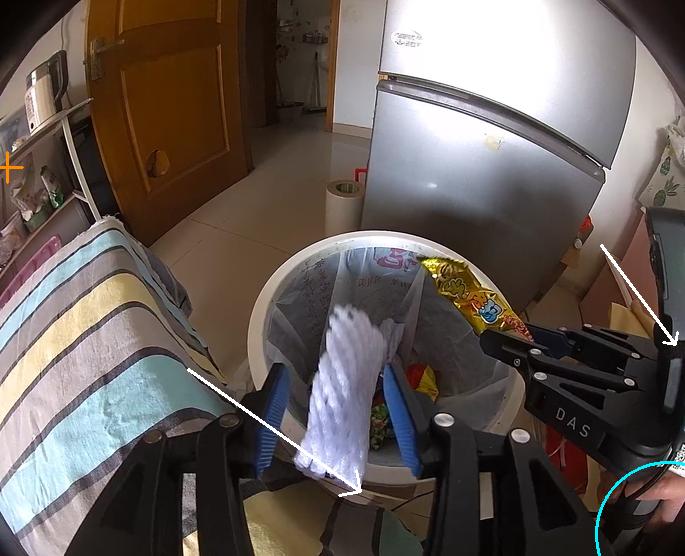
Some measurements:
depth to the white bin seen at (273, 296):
218 mm
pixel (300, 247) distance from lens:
987 mm
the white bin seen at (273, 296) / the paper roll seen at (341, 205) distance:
619 mm
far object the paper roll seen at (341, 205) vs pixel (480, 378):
the paper roll seen at (341, 205)
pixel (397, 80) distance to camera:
399 mm
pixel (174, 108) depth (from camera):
778 mm
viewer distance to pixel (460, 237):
527 mm
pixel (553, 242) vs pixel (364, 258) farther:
pixel (553, 242)
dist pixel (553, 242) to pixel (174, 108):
1343 mm
